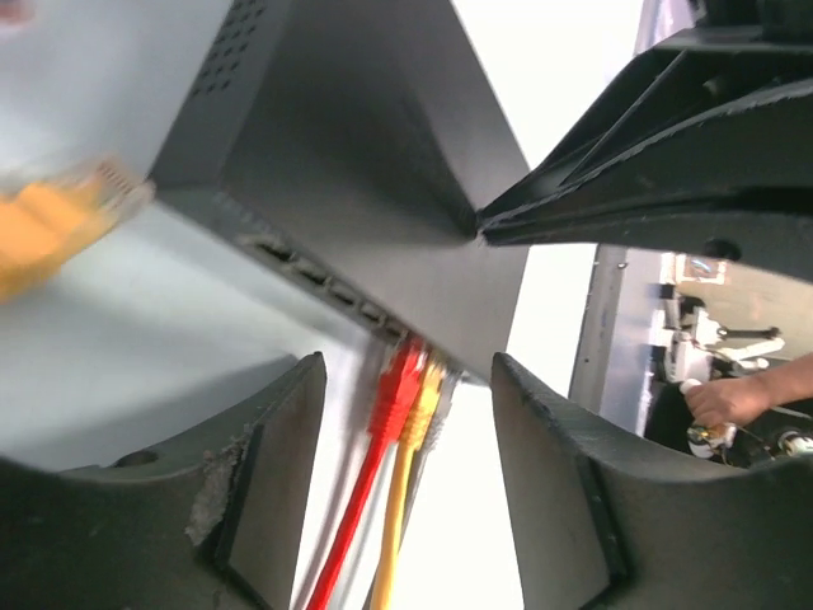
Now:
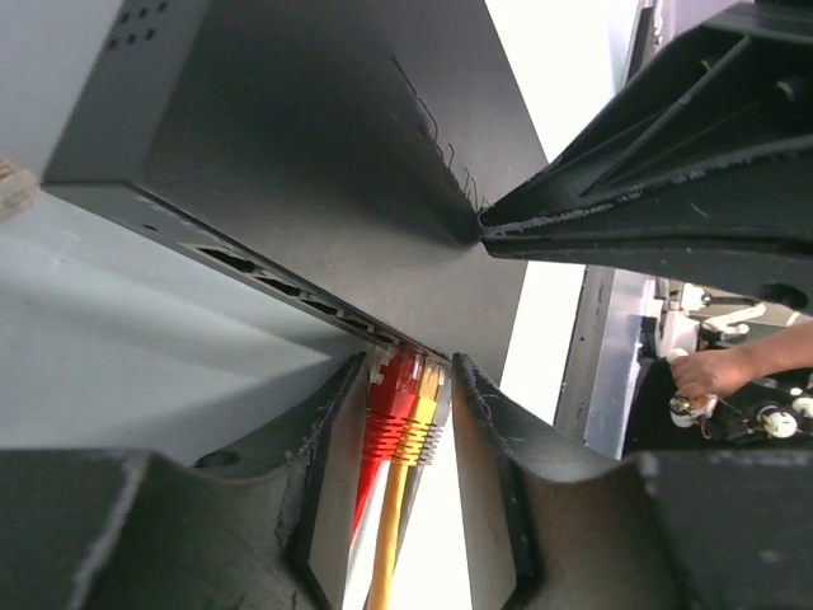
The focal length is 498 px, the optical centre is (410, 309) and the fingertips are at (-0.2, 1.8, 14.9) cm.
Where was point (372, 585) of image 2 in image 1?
[378, 570]
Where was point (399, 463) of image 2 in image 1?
[405, 446]
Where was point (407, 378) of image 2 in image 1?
[412, 369]
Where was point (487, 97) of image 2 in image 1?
[483, 131]
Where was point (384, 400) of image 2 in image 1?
[391, 388]
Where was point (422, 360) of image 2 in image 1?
[426, 353]
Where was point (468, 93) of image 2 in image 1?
[467, 129]
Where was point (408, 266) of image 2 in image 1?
[416, 259]
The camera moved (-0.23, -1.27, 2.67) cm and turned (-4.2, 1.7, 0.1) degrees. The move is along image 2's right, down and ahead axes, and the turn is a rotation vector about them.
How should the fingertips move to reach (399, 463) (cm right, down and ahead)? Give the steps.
In image 1: (405, 446)
Lens distortion: small
Without the rotation = (405, 446) rotated by (4.2, -1.7, -0.1) degrees = (391, 408)
Parallax in y = 408 - 463 = -55 px
Pixels from centre = 408 - 309 = 99 px
Depth = (focal length × move down - pixels from centre × move ahead) / parallax = (498 × (-1.27) - 99 × 2.67) / (-55) = (-632.46 - 264.33) / (-55) = -896.79 / (-55) = 16.3 cm
Right of the camera = (x - centre x) × depth / focal length = (399 - 410) × 16.3 / 498 = -0.4 cm
Down from the camera = (y - centre y) × depth / focal length = (463 - 309) × 16.3 / 498 = 5.0 cm
Offset = (right, down, depth) - fingertips = (-0.4, 5.0, 16.3) - (-0.2, 1.8, 14.9) = (-0.2, 3.2, 1.4) cm
Would closing now pinch that exact spot? no
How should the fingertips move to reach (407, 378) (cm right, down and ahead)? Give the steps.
In image 1: (412, 369)
Lens distortion: small
Without the rotation = (412, 369) rotated by (4.2, -1.7, -0.1) degrees = (397, 332)
Parallax in y = 332 - 378 = -46 px
Pixels from centre = 332 - 309 = 23 px
Depth = (focal length × move down - pixels from centre × move ahead) / parallax = (498 × (-1.27) - 23 × 2.67) / (-46) = (-632.46 - 61.41) / (-46) = -693.87 / (-46) = 15.1 cm
Right of the camera = (x - centre x) × depth / focal length = (407 - 410) × 15.1 / 498 = -0.1 cm
Down from the camera = (y - centre y) × depth / focal length = (378 - 309) × 15.1 / 498 = 2.1 cm
Offset = (right, down, depth) - fingertips = (-0.1, 2.1, 15.1) - (-0.2, 1.8, 14.9) = (0.1, 0.3, 0.2) cm
Would closing now pinch that exact spot? yes
